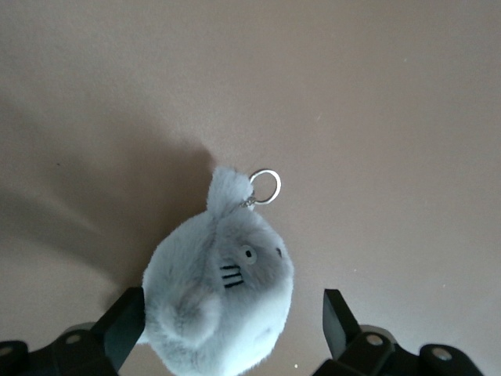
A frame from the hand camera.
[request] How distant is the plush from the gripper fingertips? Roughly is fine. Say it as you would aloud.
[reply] three centimetres
